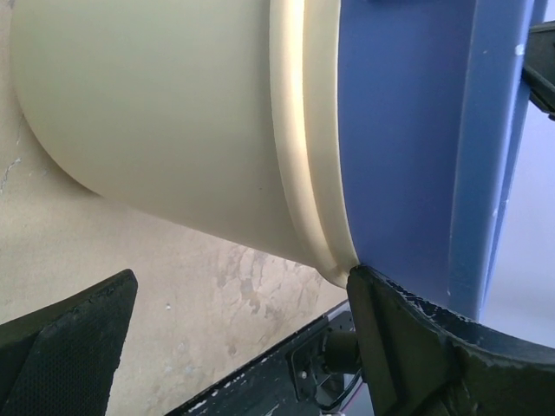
larger camera distance the spot at pixel (381,396) or the spot at pixel (38,200): the spot at pixel (38,200)
the spot at pixel (434,213) z-depth: 11.1 cm
the spot at pixel (106,319) depth: 11.5 cm
